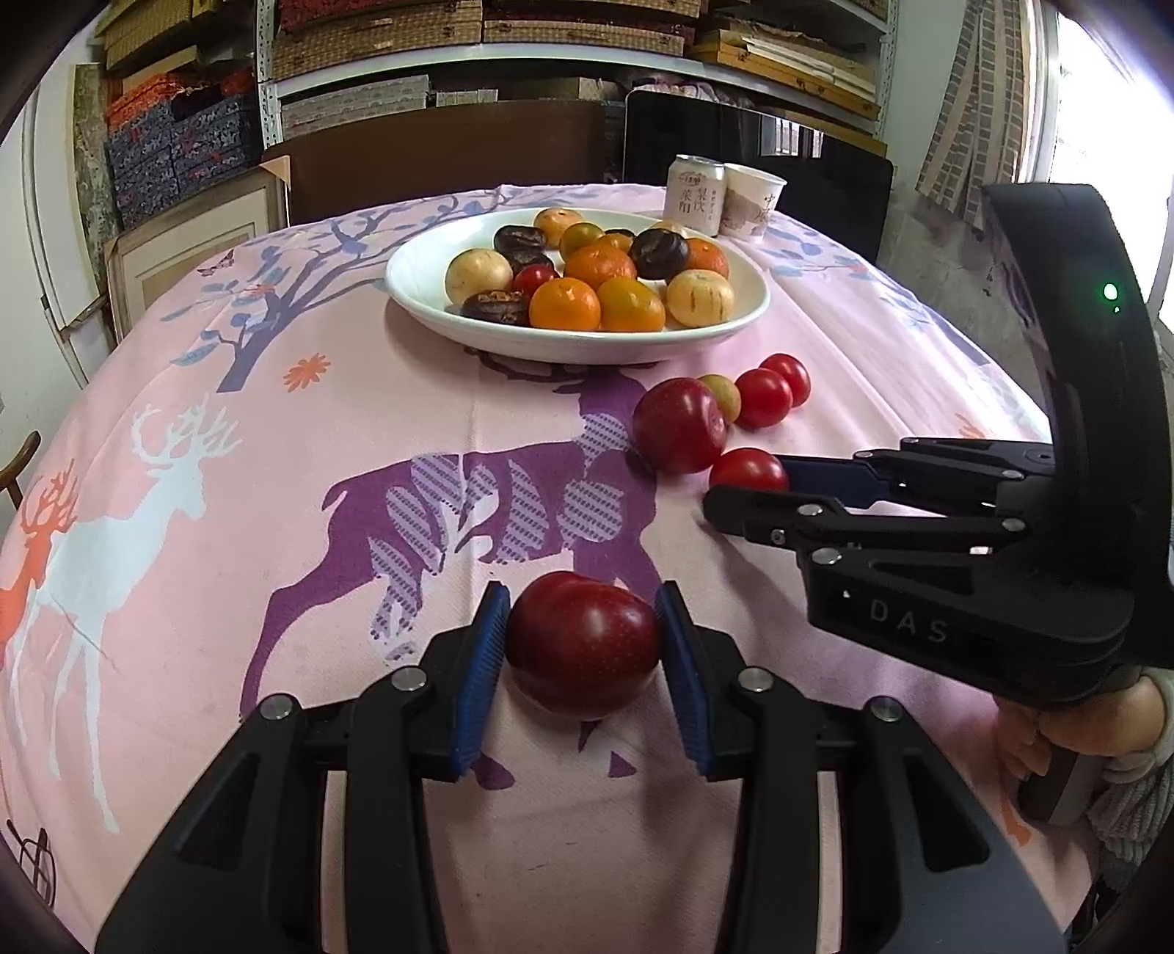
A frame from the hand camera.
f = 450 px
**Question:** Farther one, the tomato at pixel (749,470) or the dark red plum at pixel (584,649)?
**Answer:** tomato

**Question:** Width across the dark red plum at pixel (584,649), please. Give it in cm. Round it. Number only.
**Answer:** 4

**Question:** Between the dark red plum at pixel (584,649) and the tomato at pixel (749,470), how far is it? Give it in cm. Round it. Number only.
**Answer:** 10

